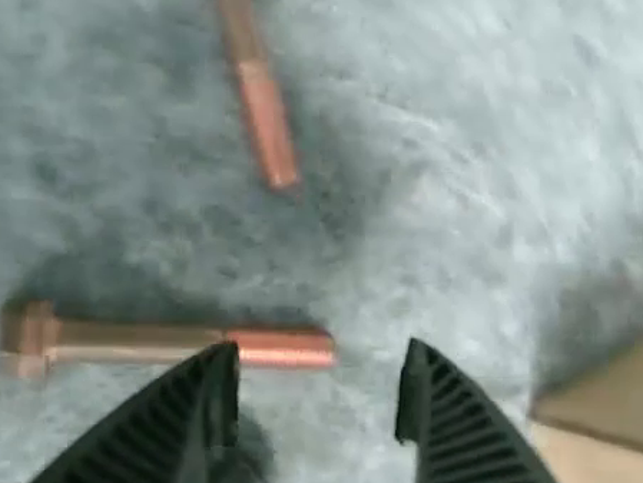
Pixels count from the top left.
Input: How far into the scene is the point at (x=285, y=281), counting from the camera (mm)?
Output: The camera is 154 millimeters from the point at (x=285, y=281).
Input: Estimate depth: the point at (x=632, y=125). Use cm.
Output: About 19.2 centimeters.
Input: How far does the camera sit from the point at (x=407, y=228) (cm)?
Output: Looks like 16.5 centimeters.
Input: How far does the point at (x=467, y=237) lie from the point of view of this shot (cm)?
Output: It's about 17.1 centimeters away.
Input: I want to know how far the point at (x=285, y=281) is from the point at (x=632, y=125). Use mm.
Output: It's about 114 millimeters.
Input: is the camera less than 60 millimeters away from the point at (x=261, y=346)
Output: No.
